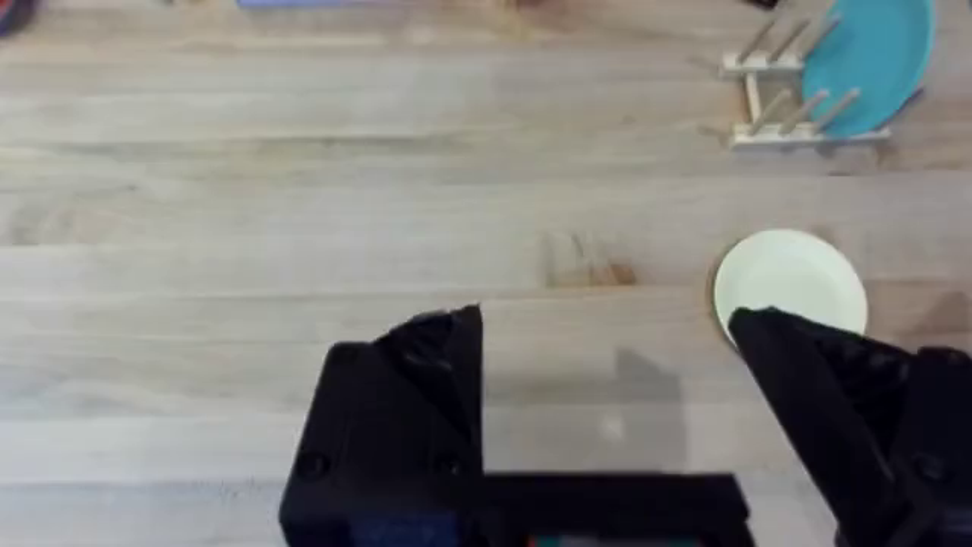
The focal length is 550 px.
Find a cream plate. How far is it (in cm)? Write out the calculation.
Position in the image: (790, 281)
Edge pixels: (711, 292), (858, 277)
Size in the image = sqrt((858 - 711)^2 + (292 - 277)^2) = 148 px
Actual size ≈ 11.4 cm
Distance from the camera = focal length * actual size / size in the image = 550 * 11.4 / 148 = 42.4 cm
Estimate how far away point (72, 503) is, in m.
0.401
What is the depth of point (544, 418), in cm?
41.2
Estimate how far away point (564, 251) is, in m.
0.443
